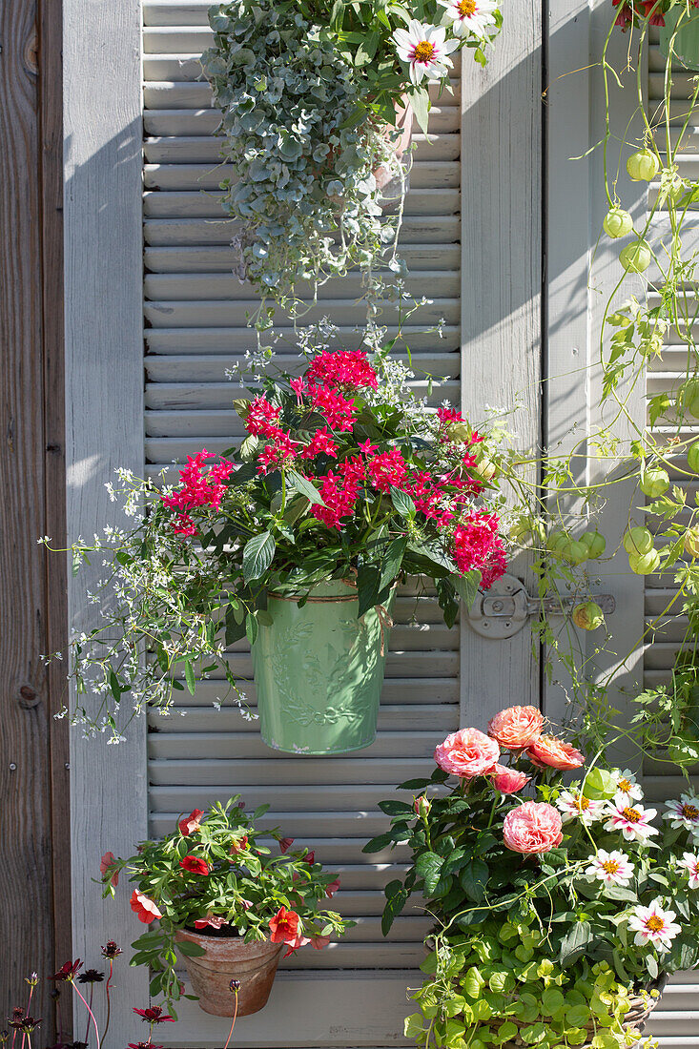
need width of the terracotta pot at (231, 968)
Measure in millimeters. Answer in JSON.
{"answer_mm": 97}
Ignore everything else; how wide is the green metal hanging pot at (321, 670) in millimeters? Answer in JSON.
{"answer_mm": 131}
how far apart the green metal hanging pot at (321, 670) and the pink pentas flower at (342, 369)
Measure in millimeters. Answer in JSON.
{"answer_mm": 299}
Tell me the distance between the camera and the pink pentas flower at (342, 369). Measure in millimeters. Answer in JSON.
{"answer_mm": 1139}
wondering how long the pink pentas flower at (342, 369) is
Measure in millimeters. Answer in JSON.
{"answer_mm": 65}
